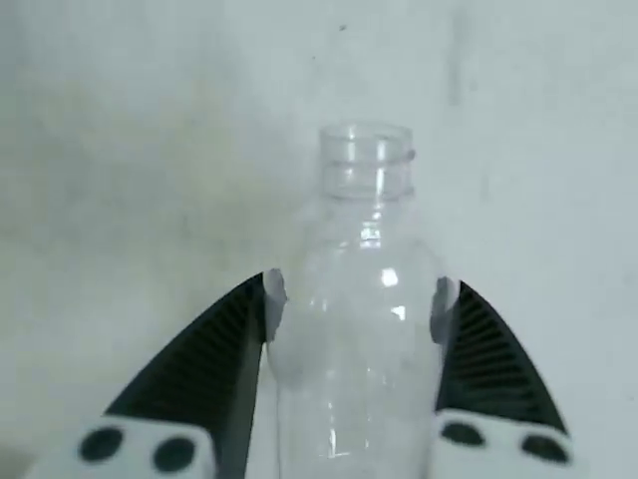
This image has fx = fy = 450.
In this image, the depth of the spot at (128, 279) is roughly 15.8 centimetres.
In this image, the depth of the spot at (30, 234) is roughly 14.9 centimetres.
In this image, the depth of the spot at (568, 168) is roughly 17.8 centimetres.
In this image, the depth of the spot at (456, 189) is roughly 17.2 centimetres.
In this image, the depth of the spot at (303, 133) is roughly 15.7 centimetres.
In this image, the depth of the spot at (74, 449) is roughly 7.0 centimetres.
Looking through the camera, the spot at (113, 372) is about 16.5 centimetres away.
